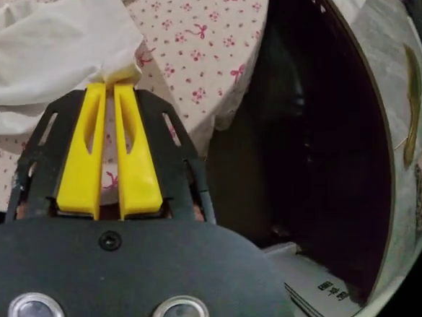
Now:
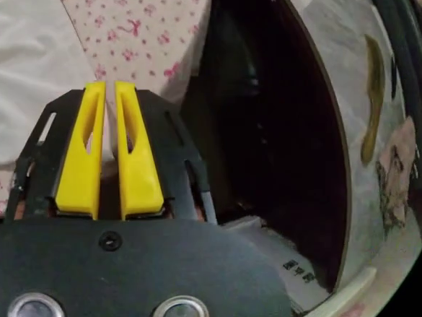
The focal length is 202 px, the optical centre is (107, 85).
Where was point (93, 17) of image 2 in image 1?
[160, 20]
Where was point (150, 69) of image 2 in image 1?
[217, 69]
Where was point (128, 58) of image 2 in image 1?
[196, 59]
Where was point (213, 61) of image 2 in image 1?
[260, 80]
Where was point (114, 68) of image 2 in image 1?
[183, 67]
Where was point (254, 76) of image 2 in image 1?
[300, 96]
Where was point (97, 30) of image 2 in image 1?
[164, 32]
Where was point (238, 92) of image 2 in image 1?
[285, 111]
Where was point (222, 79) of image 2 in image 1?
[269, 99]
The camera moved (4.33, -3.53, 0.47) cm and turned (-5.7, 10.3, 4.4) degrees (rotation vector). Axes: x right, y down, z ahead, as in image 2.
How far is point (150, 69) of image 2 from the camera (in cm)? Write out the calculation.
Match in image 1: (217, 69)
Lens distortion: too large to triangulate
Depth by eye ≈ 26.5 cm
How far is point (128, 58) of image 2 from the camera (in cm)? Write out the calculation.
Match in image 1: (196, 59)
Lens distortion: too large to triangulate
Depth by eye ≈ 27.7 cm
